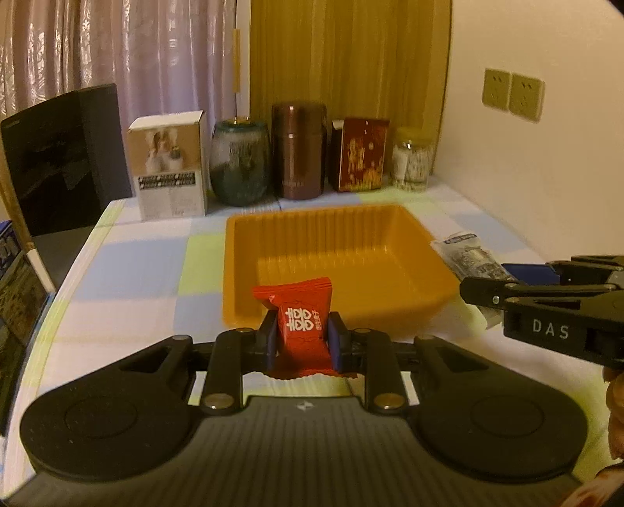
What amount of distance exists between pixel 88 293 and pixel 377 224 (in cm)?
45.2

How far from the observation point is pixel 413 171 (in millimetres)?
629

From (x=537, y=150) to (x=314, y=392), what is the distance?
58.3 cm

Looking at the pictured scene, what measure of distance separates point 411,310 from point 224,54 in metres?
1.353

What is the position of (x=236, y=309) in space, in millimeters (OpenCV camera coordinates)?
(-63, 58, 261)

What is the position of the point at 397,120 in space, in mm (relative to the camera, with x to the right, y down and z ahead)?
(234, -316, 659)

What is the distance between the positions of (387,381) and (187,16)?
4.946 ft

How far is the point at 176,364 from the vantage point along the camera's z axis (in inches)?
2.91

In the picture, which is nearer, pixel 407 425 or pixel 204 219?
pixel 407 425

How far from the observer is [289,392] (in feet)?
0.836

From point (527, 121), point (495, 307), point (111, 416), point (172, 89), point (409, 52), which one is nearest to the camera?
point (111, 416)

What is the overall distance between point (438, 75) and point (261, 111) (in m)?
0.471

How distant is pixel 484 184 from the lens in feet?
1.924

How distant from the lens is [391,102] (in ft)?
2.060

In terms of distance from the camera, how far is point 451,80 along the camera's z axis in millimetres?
605

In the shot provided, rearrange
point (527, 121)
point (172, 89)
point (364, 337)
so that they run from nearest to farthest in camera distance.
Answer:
1. point (364, 337)
2. point (527, 121)
3. point (172, 89)

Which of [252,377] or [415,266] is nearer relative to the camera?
[252,377]

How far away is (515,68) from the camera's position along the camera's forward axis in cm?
40.3

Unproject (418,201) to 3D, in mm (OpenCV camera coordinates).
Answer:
(257, -102, 616)

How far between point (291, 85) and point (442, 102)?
41.4 centimetres

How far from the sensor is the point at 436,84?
0.621 meters

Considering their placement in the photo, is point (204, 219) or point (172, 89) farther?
point (172, 89)

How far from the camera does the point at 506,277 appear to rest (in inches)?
6.67
